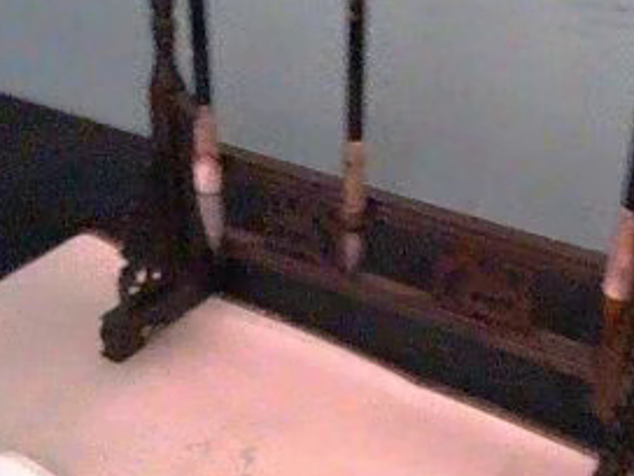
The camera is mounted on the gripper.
Input: Of the spot at pixel (586, 421) and the spot at pixel (64, 66), which one is farther from the camera?
Output: spot at pixel (64, 66)
Input: How far does the camera sit from the spot at pixel (159, 442) in cm? Just the number.
Output: 43.4
Input: What is the depth value of the spot at pixel (607, 43) in cm? Just the number.
Output: 48.6
Input: How much more depth does the spot at pixel (406, 178) have than the spot at pixel (334, 418) in cm? Just the number.
Output: 16.8
Input: If I'm looking through this camera, how far away is the spot at pixel (43, 325) in cm? Just the number.
Output: 51.9
Input: I'm wondering how far the spot at pixel (334, 418) is from the spot at pixel (406, 178). Use cm. Just the number.
Output: 21.7
